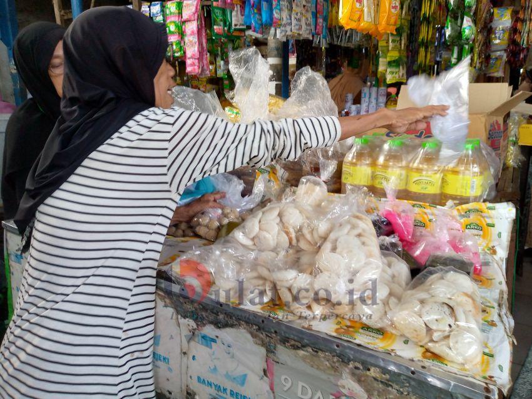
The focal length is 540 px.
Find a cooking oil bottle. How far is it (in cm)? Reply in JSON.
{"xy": [465, 176], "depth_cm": 152.5}
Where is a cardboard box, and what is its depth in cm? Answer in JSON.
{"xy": [485, 112], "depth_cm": 185.3}
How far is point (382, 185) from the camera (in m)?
1.647
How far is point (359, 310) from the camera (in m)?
1.190
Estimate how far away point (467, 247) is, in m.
1.390
